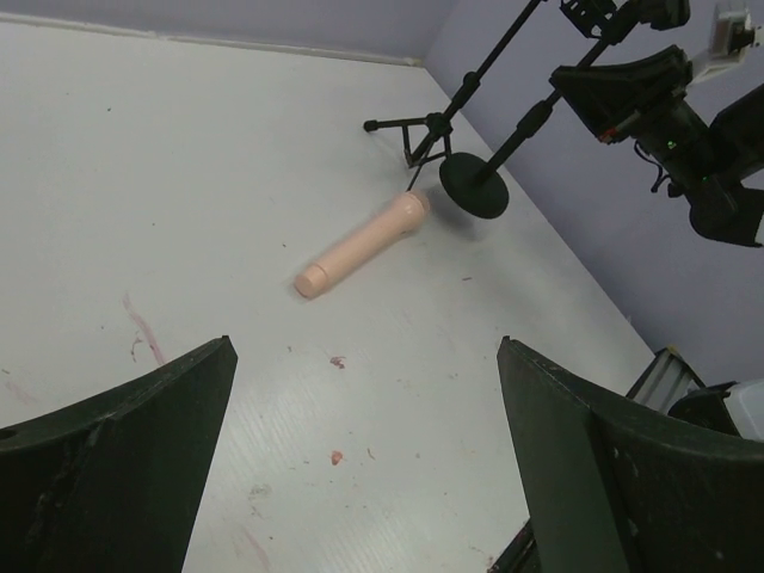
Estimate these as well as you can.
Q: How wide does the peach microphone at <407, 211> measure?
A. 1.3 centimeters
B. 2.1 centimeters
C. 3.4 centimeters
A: C
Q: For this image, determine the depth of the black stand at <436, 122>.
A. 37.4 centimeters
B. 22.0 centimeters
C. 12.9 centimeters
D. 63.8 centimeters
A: D
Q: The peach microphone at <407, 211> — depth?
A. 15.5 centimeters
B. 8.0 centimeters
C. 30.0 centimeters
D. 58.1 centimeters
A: D
